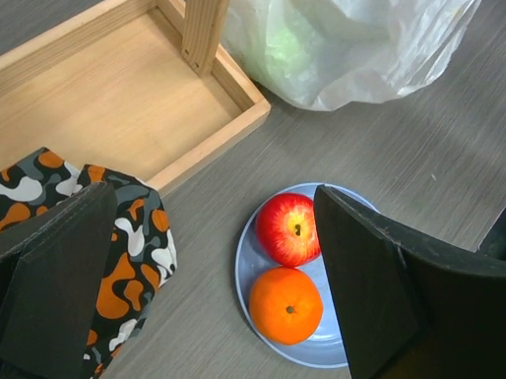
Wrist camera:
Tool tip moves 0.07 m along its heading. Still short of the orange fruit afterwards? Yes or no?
no

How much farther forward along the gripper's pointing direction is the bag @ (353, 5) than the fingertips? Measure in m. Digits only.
0.281

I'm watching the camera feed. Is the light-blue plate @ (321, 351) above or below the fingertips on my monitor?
below

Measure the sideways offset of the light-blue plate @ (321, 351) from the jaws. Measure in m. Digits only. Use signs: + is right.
0.112

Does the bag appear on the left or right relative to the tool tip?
right

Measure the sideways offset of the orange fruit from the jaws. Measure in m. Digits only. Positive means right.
0.065

